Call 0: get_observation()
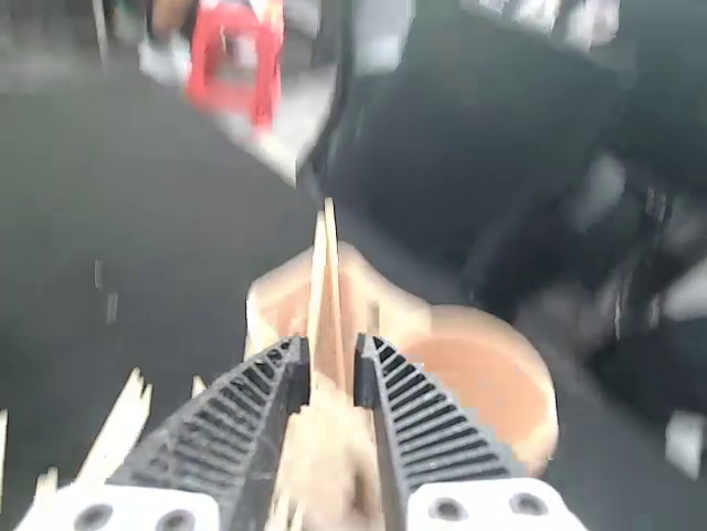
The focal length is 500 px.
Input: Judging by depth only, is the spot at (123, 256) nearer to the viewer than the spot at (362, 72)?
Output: yep
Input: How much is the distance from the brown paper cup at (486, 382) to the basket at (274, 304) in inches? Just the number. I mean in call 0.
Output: 4.6
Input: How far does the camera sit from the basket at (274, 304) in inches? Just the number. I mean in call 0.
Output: 10.2
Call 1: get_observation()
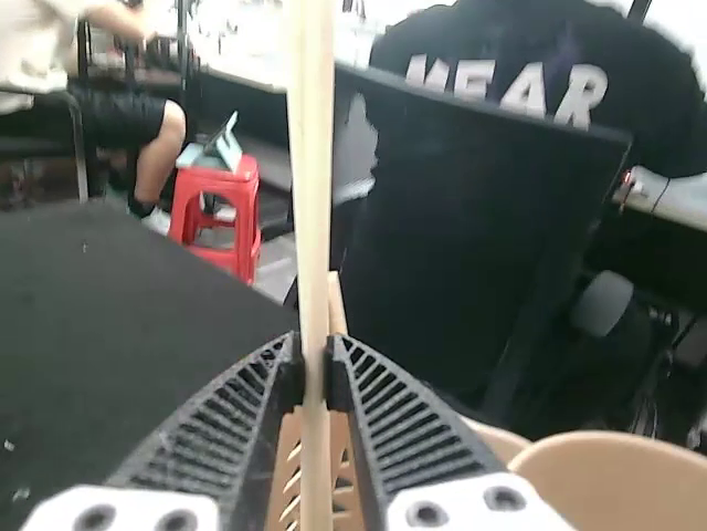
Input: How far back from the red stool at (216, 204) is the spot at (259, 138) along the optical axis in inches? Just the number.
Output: 17.1
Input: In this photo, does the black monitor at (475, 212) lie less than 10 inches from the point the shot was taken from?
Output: nope
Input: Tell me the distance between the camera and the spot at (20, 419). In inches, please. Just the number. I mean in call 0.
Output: 12.8
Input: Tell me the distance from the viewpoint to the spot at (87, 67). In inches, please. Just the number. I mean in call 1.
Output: 53.7
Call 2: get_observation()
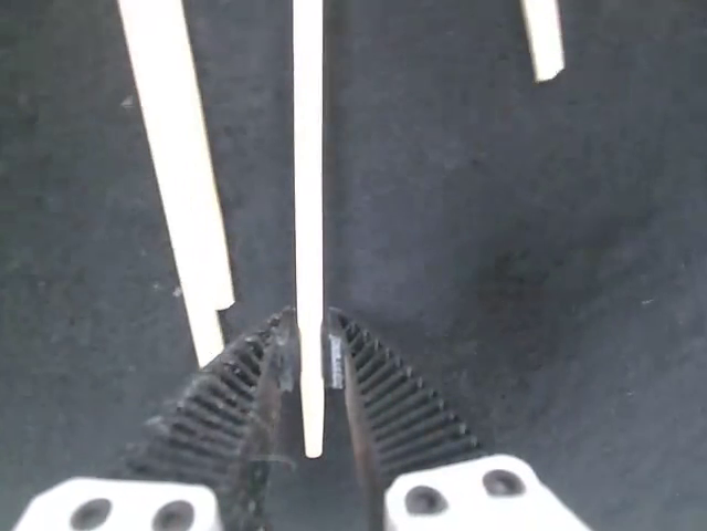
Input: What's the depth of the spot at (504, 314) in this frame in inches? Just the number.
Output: 5.8
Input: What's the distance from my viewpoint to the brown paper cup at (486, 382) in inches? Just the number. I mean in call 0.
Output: 10.2
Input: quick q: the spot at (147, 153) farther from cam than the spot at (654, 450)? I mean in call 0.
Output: yep
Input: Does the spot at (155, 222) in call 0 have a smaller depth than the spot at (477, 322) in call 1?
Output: yep
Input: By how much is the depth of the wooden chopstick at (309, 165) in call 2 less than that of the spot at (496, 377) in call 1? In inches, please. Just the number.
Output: 22.3
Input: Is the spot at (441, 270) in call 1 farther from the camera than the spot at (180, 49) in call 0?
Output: nope
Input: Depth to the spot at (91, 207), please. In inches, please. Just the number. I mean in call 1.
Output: 21.8
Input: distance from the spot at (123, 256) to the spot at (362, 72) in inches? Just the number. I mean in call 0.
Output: 20.2
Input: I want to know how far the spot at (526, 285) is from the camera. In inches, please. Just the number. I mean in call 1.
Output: 24.3
